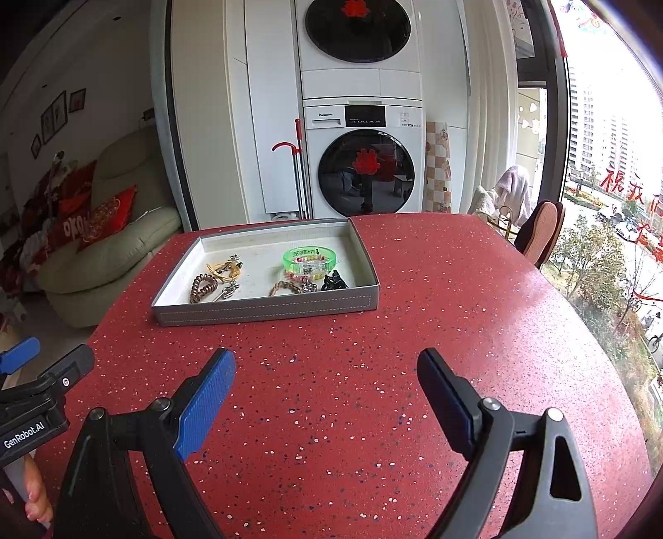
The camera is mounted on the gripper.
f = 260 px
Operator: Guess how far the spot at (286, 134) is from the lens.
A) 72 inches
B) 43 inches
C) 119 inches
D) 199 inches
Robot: B
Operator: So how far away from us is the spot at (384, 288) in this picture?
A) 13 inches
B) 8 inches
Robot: A
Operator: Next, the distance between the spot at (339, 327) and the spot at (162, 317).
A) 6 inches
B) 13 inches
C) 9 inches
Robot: C
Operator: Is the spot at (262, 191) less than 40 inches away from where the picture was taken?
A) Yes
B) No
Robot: B
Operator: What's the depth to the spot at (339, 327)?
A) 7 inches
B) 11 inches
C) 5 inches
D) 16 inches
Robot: B
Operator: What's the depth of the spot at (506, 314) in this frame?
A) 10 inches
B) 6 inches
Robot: A
